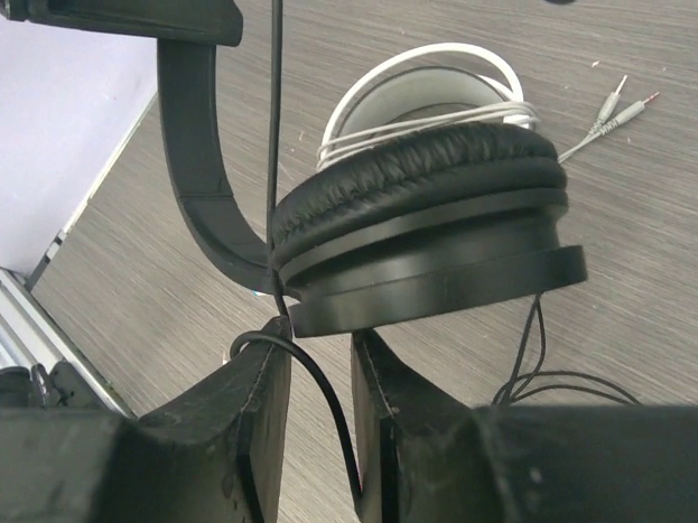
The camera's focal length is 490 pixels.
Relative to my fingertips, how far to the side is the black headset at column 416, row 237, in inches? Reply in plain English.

Seen from the wrist camera, the black headset at column 416, row 237 is offset from the fingertips by 0.8 inches right.

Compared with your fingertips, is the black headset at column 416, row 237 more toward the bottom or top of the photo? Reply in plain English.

The black headset at column 416, row 237 is nearer the top of the photo than the fingertips.

